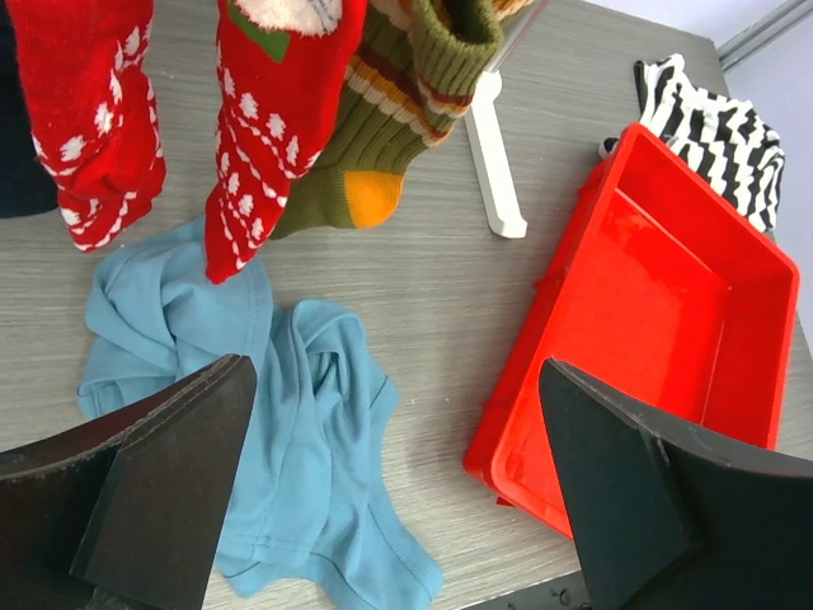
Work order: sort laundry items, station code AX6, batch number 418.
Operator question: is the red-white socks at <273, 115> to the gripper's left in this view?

yes

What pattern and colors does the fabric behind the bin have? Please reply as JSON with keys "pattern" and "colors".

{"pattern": "stripes", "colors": ["black", "white"]}

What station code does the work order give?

The work order gives the station code AX6.

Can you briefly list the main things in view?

Socks, blue cloth, red bin, striped fabric, white bar

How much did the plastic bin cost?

Can't tell from the photo

